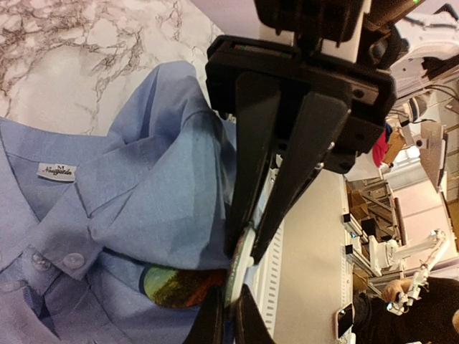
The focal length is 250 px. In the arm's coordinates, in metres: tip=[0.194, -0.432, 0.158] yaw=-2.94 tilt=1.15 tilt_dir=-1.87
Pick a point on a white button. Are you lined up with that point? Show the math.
White button: at (74, 261)
Where the gripper would land if lowered vertically: (108, 282)
Gap right in the image ≈ -0.046 m
Gap up in the image ≈ 0.009 m
Image right, in the arm's axes = (cos(yaw), sin(yaw)) = (cos(-2.94), sin(-2.94)) = (-0.980, -0.200)
Image up, in the arm's axes = (-sin(yaw), cos(yaw)) = (0.200, -0.980)
Move = gap right * image right + gap up * image up = -0.046 * (-0.980, -0.200) + 0.009 * (0.200, -0.980) = (0.047, 0.000) m
Target = tip + move = (0.194, -0.432) + (0.047, 0.000) = (0.241, -0.432) m
Length of the move = sqrt(0.047^2 + 0.000^2) = 0.047 m
Lined up (within 0.02 m)? 0.047 >= 0.02, so no
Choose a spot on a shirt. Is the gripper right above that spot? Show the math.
Shirt: at (147, 198)
Where the gripper would land if lowered vertically: (108, 282)
Gap right in the image ≈ -0.033 m (as if seen from straight overhead; perspective puts the point's pixel right of the landing spot)
Gap up in the image ≈ 0.037 m
Image right, in the arm's axes = (cos(yaw), sin(yaw)) = (cos(-2.94), sin(-2.94)) = (-0.980, -0.200)
Image up, in the arm's axes = (-sin(yaw), cos(yaw)) = (0.200, -0.980)
Move = gap right * image right + gap up * image up = -0.033 * (-0.980, -0.200) + 0.037 * (0.200, -0.980) = (0.040, -0.030) m
Target = tip + move = (0.194, -0.432) + (0.040, -0.030) = (0.234, -0.462) m
Length of the move = sqrt(0.040^2 + (-0.030)^2) = 0.050 m
Lined up (within 0.02 m)? 0.050 >= 0.02, so no
